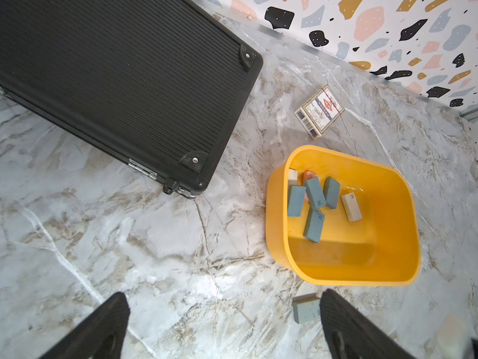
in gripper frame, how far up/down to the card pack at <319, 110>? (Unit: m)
up 0.04 m
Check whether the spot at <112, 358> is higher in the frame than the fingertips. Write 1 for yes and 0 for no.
0
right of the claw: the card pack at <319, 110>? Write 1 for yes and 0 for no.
1
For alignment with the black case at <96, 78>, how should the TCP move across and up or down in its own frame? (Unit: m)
left 0.13 m, then up 0.09 m
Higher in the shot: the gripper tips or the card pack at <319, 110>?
the card pack at <319, 110>
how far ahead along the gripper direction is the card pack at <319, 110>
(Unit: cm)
~31 cm
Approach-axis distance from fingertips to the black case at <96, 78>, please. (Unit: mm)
~163 mm
